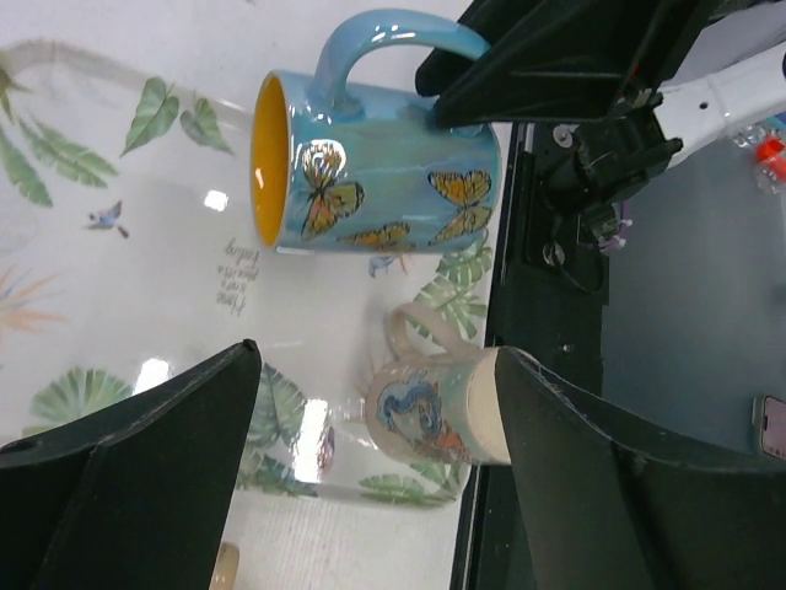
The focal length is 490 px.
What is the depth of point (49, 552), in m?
0.063
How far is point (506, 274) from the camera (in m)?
0.521
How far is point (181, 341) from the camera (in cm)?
36.9
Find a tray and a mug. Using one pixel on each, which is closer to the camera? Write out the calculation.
Tray: at (138, 269), depth ≈ 37.0 cm
Mug: at (356, 172), depth ≈ 21.1 cm
Compare the depths: 21.1 < 37.0
Answer: mug
